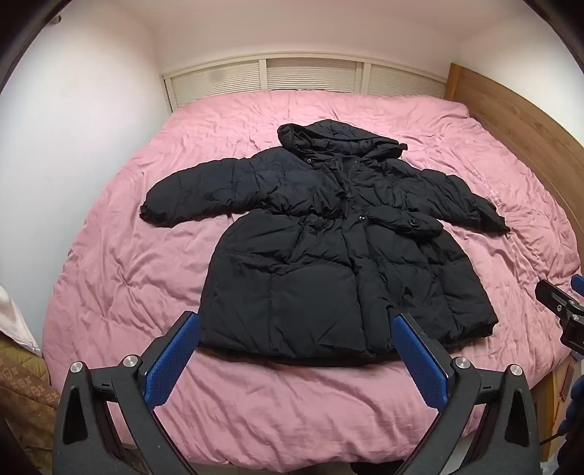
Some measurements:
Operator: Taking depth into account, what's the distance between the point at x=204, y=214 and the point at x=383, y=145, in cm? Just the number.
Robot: 60
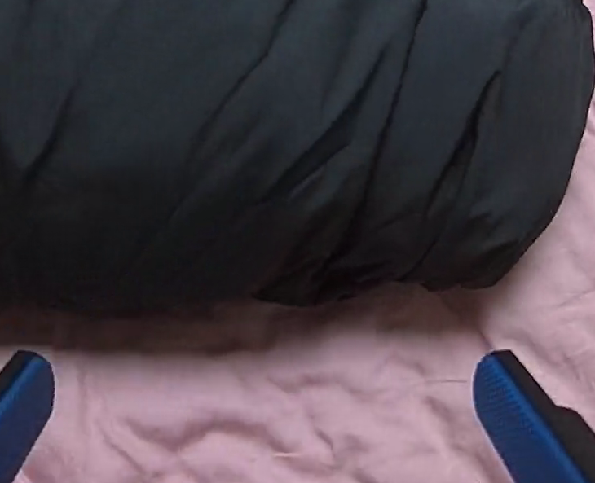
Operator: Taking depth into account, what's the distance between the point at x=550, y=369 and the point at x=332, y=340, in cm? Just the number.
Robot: 13
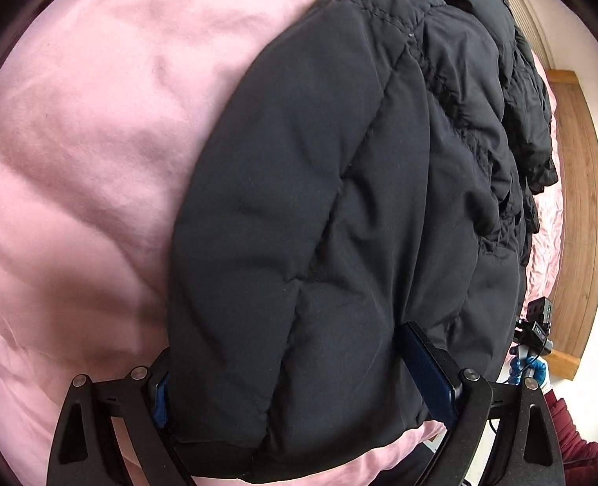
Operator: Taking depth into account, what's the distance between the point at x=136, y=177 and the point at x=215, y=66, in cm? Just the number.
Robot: 5
